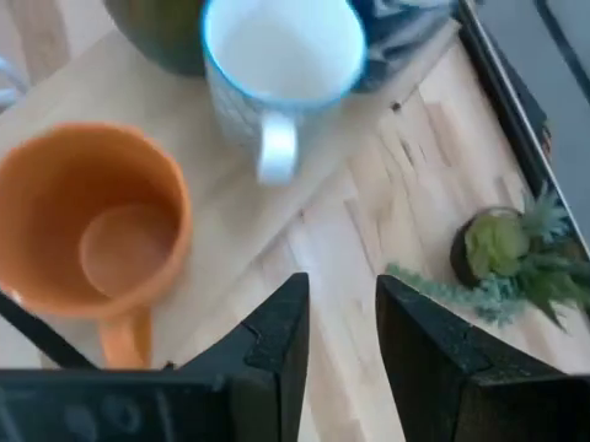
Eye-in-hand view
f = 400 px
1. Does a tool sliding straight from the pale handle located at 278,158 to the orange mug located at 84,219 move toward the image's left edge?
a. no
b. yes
b
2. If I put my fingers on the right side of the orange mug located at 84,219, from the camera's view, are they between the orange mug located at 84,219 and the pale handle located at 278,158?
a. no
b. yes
b
